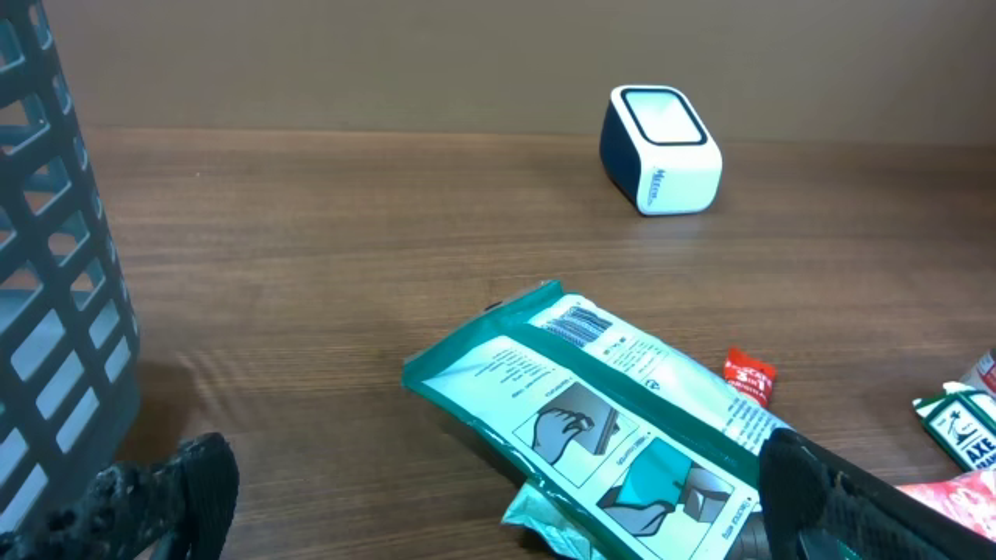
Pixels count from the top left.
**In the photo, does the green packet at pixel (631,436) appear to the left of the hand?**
No

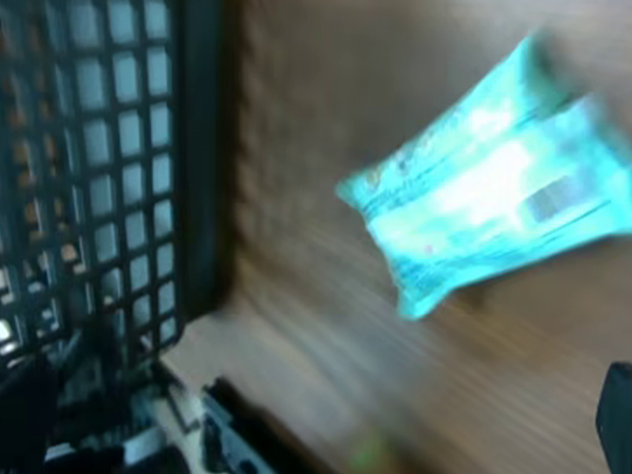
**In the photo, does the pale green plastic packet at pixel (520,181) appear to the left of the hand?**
No

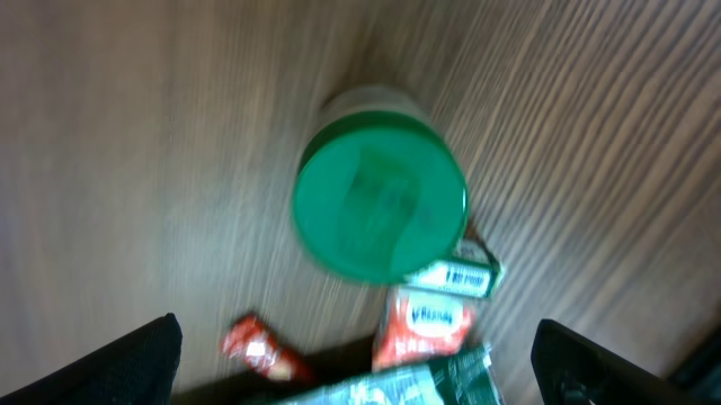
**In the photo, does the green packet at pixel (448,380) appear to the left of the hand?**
No

